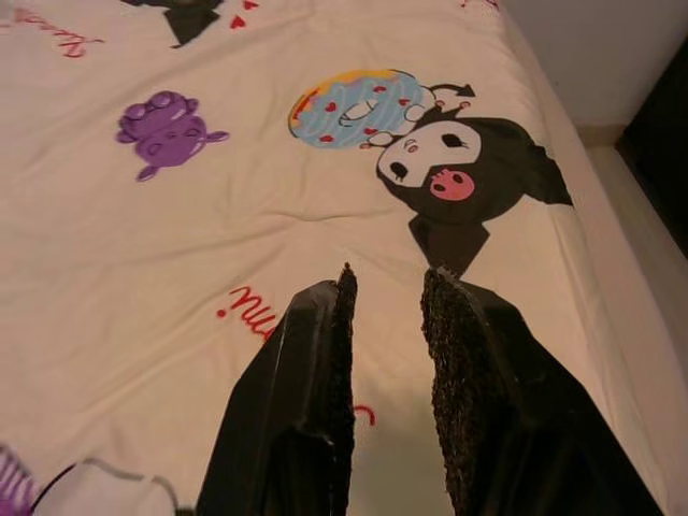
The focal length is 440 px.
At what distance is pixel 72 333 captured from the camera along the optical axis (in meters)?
0.32

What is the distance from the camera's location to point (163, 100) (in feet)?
1.47

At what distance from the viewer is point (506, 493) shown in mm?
65

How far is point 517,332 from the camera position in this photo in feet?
0.24

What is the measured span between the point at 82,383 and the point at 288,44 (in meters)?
0.41

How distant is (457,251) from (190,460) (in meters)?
0.24

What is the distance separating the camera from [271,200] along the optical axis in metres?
0.38

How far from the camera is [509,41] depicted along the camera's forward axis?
471mm

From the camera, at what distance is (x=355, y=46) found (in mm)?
493

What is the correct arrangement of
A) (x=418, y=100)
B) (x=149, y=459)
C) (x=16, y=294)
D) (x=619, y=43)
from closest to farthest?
1. (x=149, y=459)
2. (x=16, y=294)
3. (x=418, y=100)
4. (x=619, y=43)

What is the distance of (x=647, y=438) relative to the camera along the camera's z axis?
0.861ft

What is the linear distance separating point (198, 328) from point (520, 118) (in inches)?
13.37

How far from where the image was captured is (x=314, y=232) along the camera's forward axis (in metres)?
0.36

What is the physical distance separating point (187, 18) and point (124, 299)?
1.268ft

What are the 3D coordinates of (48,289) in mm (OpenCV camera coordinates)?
(-233, 28, 336)

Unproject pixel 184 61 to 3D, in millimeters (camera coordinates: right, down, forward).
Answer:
(-182, -218, 485)

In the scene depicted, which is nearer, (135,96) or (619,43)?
(135,96)

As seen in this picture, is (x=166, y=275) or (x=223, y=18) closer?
(x=166, y=275)

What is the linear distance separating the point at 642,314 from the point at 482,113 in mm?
226

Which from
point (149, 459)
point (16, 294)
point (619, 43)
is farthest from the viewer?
point (619, 43)

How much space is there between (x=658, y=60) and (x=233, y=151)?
952 millimetres

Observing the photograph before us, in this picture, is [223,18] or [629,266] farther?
[223,18]

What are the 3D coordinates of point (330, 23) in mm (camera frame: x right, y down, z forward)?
(-17, -282, 522)
